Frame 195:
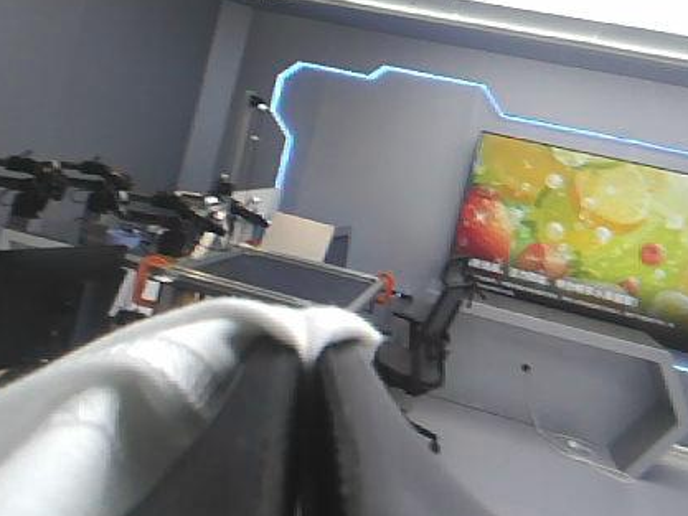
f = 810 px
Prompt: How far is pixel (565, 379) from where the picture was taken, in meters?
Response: Approx. 3.22 m

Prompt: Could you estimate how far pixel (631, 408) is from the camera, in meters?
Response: Approx. 3.21 m

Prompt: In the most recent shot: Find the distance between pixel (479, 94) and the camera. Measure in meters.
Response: Approx. 2.76 m

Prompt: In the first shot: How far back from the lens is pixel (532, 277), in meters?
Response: Approx. 2.98 m

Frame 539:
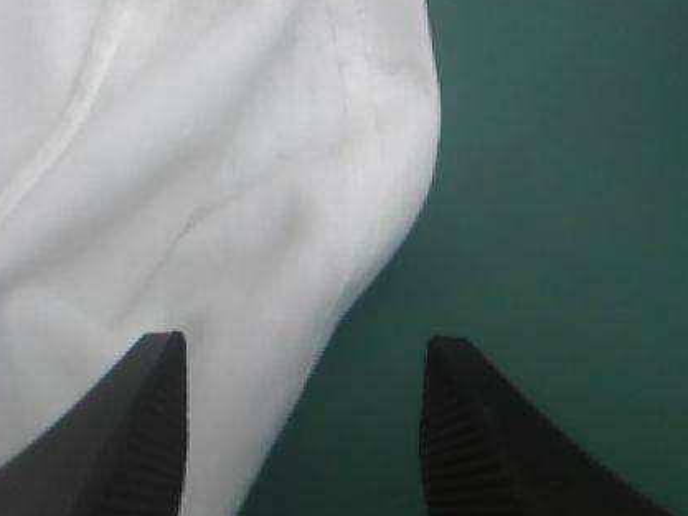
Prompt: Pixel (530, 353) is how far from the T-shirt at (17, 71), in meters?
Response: Approx. 0.13 m

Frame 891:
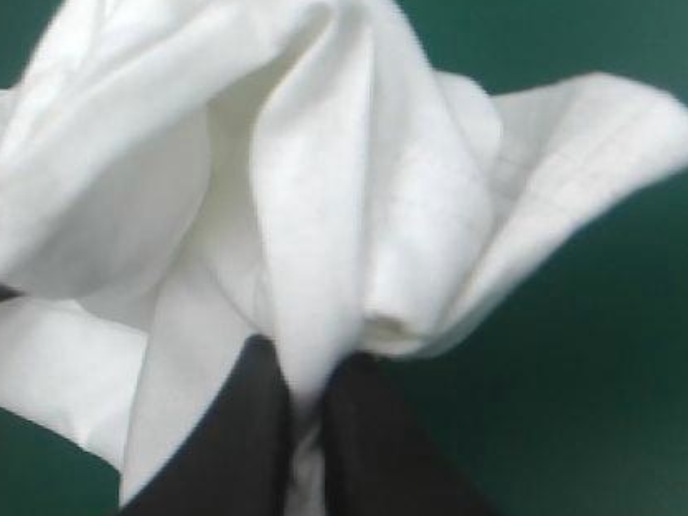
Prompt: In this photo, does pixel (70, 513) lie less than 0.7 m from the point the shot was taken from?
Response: Yes

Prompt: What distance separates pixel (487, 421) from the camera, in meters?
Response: Approx. 0.25 m

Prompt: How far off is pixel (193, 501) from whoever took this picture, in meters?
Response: Approx. 0.08 m

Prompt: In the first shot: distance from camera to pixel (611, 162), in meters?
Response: Approx. 2.83 m

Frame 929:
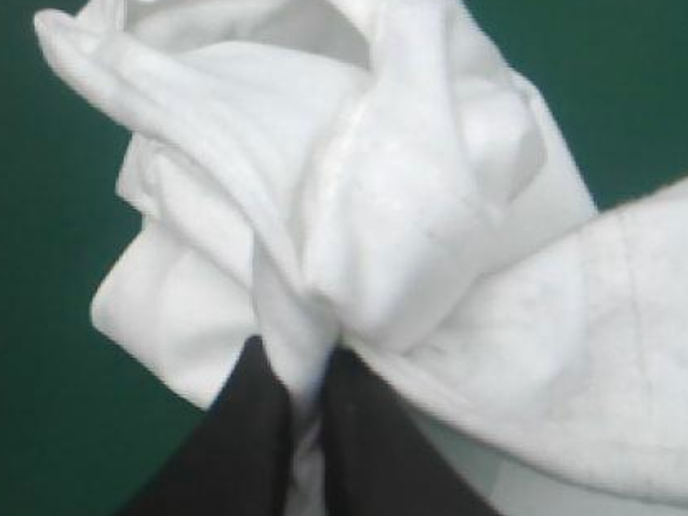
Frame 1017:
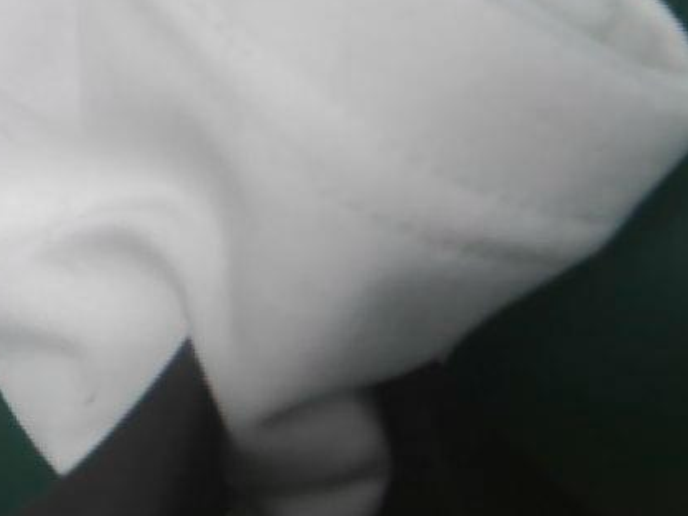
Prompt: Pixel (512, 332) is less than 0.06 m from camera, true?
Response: No

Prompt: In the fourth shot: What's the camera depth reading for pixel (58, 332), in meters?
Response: Approx. 0.51 m

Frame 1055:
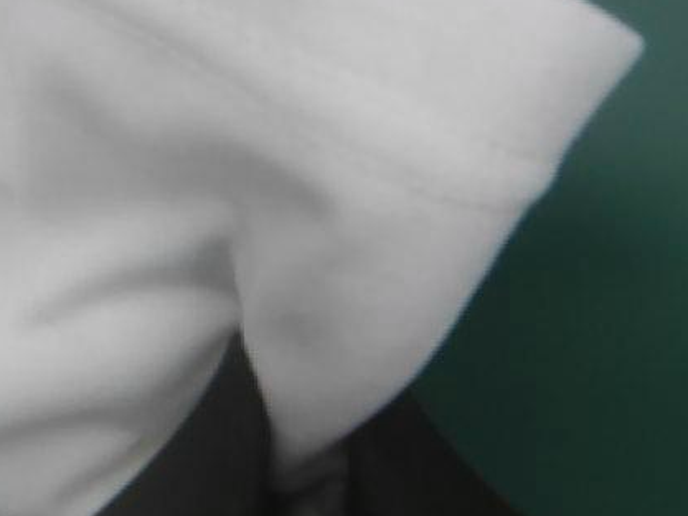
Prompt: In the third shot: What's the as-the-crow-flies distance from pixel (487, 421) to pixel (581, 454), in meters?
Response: Approx. 0.03 m

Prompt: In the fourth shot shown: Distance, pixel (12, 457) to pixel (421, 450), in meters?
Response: Approx. 0.47 m

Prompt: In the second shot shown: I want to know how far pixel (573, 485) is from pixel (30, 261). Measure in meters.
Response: Approx. 0.13 m

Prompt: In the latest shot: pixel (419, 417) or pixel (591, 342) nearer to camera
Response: Pixel (419, 417)

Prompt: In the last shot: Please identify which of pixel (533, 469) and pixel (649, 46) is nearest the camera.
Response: Pixel (649, 46)

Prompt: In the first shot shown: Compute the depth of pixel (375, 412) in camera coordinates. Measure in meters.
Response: Approx. 0.10 m

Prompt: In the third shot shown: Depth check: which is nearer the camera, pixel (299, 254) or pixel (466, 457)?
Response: Pixel (299, 254)

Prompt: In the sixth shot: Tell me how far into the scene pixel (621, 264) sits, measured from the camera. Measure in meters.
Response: Approx. 0.15 m

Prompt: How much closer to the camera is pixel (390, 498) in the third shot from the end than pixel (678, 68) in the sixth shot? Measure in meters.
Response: 0.06 m

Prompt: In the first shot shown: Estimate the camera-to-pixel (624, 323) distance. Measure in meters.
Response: Approx. 2.97 m

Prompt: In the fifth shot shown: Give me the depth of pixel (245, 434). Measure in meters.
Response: Approx. 0.10 m

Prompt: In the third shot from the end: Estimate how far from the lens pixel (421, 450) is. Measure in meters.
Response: Approx. 0.09 m

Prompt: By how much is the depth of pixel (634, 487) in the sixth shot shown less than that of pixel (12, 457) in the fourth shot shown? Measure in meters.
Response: 0.33 m

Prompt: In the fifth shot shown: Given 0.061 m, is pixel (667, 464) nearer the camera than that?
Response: No

